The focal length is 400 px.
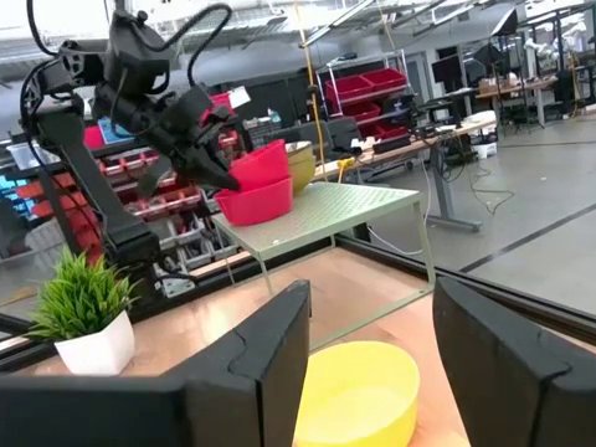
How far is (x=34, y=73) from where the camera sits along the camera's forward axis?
25.19 inches

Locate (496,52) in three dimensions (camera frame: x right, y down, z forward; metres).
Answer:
(2.195, -1.893, 4.281)

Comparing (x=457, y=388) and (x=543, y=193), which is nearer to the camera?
(x=457, y=388)

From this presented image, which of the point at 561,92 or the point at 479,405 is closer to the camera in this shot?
the point at 479,405

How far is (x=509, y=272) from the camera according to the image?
6.687ft

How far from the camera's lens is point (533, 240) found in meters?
2.302

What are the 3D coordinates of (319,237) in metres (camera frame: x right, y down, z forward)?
(0.025, 0.016, 0.452)

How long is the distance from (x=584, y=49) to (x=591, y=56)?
0.374ft

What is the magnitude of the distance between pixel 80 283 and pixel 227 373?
1.784 ft

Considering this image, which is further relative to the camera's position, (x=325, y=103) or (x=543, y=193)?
(x=325, y=103)

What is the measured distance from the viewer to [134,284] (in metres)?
0.703

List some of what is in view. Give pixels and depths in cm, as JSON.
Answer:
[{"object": "yellow bowl", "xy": [353, 391], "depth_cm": 36.4}]

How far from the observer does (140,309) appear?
2.319 feet

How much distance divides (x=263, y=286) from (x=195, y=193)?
1.703m

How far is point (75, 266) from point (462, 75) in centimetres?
451.0

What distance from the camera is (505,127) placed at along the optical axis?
16.378 feet

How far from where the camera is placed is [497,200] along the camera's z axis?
10.087ft

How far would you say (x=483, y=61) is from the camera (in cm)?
433.0
